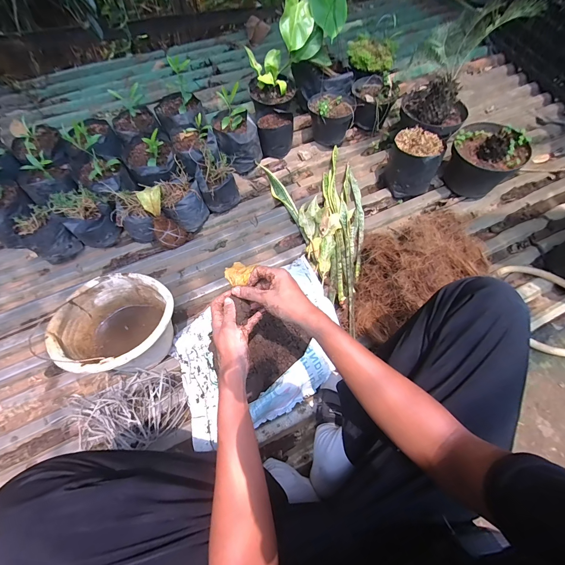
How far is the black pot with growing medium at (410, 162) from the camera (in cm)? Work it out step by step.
Edge pixels: (426, 130), (396, 199)
Actual size ≈ 24.7 cm
Size in the image = √((426 − 396)² + (199 − 130)²) = 75 px
Focal length ≈ 280 px
Depth = focal length × actual size / size in the image = 280 × 24.7 / 75 = 92.2 cm
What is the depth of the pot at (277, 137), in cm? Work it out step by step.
Edge pixels: (275, 110), (275, 158)
Actual size ≈ 17.6 cm
Size in the image = 158 − 110 = 48 px
Depth = focal length × actual size / size in the image = 280 × 17.6 / 48 = 102.7 cm
